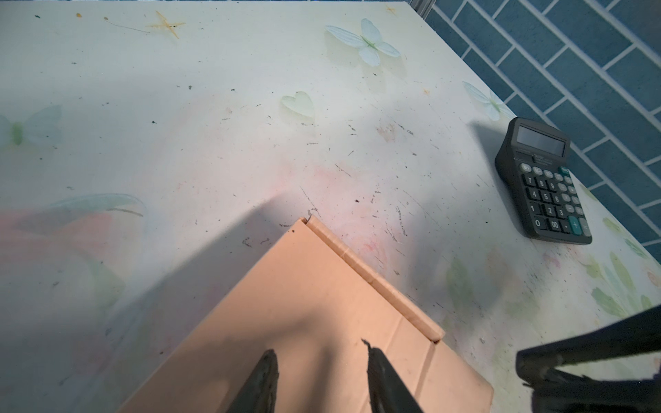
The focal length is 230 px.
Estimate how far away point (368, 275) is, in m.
0.130
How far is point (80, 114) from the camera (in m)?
0.159
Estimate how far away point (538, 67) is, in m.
0.424
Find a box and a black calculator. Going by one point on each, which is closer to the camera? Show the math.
Box: at (311, 302), depth ≈ 11.5 cm
Black calculator: at (531, 158), depth ≈ 30.3 cm
Compare the depths: 11.5 < 30.3
Closer to the camera: box
